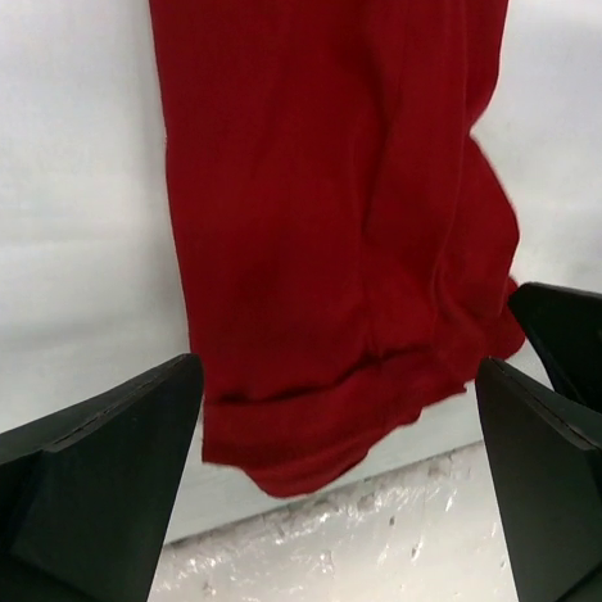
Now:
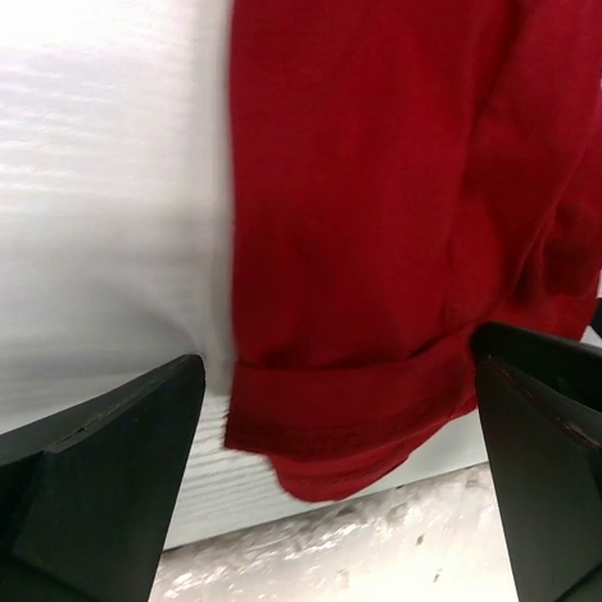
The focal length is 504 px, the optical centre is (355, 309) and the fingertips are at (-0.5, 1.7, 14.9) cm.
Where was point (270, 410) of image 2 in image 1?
[236, 433]
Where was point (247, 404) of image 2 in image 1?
[217, 431]
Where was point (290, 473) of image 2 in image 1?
[263, 477]
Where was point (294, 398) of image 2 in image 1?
[253, 423]
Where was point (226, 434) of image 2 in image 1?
[205, 453]
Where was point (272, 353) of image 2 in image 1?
[230, 394]
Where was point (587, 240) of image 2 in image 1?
[480, 277]
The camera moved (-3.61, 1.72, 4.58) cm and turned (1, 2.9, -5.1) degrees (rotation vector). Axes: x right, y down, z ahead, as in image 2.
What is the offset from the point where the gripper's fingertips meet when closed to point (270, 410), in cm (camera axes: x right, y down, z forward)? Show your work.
Same point in image 1: (236, 433)
Lens distortion: small
Corrected for the turn = (236, 433) rotated by (-1, -2.9, 5.1) degrees = (197, 432)
Parallax in x = 197 - 270 = -73 px
Pixels from centre = 197 - 355 = -158 px
Depth = (focal length * move right - pixels from centre * move ahead) / parallax = (504 * (-3.61) - (-158) * 4.58) / (-73) = (-1819.44 - (-723.64)) / (-73) = -1095.8 / (-73) = 15.0 cm
Right of the camera = (x - centre x) * depth / focal length = (270 - 355) * 15.0 / 504 = -2.5 cm
Down from the camera = (y - centre y) * depth / focal length = (410 - 309) * 15.0 / 504 = 3.0 cm
From the fingertips = (right, down, depth) - fingertips = (-2.5, 3.0, 15.0) - (-0.5, 1.7, 14.9) = (-2.0, 1.3, 0.1) cm
Is that point where the fingertips would close? yes
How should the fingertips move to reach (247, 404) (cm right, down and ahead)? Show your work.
Same point in image 1: (217, 431)
Lens distortion: small
Corrected for the turn = (217, 431) rotated by (-1, -2.9, 5.1) degrees = (178, 428)
Parallax in x = 178 - 247 = -69 px
Pixels from centre = 178 - 355 = -177 px
Depth = (focal length * move right - pixels from centre * move ahead) / parallax = (504 * (-3.61) - (-177) * 4.58) / (-69) = (-1819.44 - (-810.66)) / (-69) = -1008.78 / (-69) = 14.6 cm
Right of the camera = (x - centre x) * depth / focal length = (247 - 355) * 14.6 / 504 = -3.1 cm
Down from the camera = (y - centre y) * depth / focal length = (404 - 309) * 14.6 / 504 = 2.8 cm
From the fingertips = (right, down, depth) - fingertips = (-3.1, 2.8, 14.6) - (-0.5, 1.7, 14.9) = (-2.6, 1.1, -0.3) cm
Is that point where the fingertips would close? maybe
